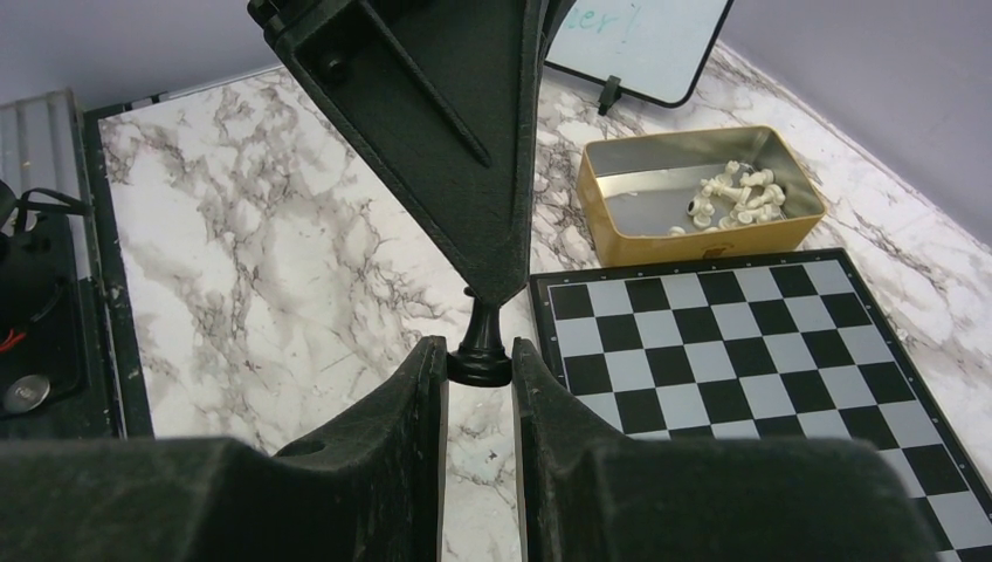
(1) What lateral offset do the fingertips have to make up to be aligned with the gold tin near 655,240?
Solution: It's 131 mm to the right.
